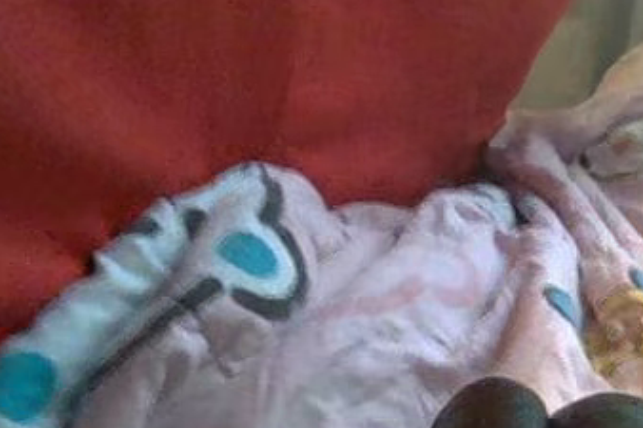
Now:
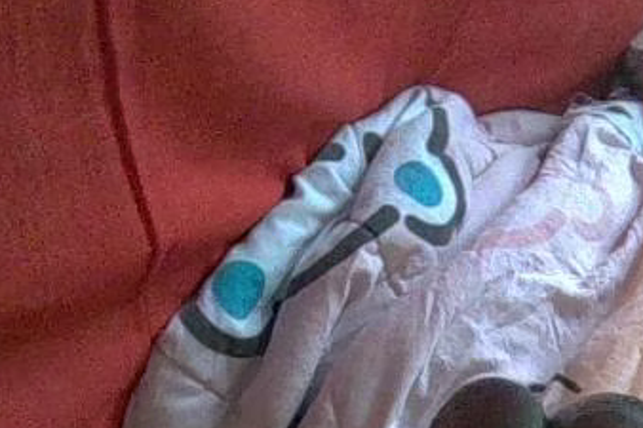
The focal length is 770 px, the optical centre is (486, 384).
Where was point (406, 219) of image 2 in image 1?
[232, 292]
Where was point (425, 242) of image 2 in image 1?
[258, 317]
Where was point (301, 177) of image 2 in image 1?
[103, 254]
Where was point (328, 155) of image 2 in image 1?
[137, 229]
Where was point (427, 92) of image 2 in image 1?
[260, 167]
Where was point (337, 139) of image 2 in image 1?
[151, 214]
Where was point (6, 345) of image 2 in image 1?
out of view
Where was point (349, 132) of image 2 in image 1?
[165, 207]
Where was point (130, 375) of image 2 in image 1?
out of view
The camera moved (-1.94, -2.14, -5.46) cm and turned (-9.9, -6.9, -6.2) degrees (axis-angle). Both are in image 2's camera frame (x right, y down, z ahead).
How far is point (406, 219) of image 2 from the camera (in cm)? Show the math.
Same point in image 1: (232, 292)
Lens distortion: small
With the camera's turn undone = (232, 292) rotated by (9.9, 6.9, 6.2) degrees = (342, 135)
Disparity in y = 135 − 219 = -84 px
Pixels from centre = 135 − 384 = -249 px
Depth = (focal length × move down − pixels from centre × move ahead) / disparity = (770 × (-2.14) − (-249) × (-5.46)) / (-84) = (-1647.8 − 1359.54) / (-84) = -3007.34 / (-84) = 35.8 cm
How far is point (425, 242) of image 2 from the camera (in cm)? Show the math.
Same point in image 1: (258, 317)
Lens distortion: small
With the camera's turn undone = (258, 317) rotated by (9.9, 6.9, 6.2) degrees = (366, 164)
Disparity in y = 164 − 242 = -78 px
Pixels from centre = 164 − 384 = -220 px
Depth = (focal length × move down − pixels from centre × move ahead) / disparity = (770 × (-2.14) − (-220) × (-5.46)) / (-78) = (-1647.8 − 1201.2) / (-78) = -2849 / (-78) = 36.5 cm
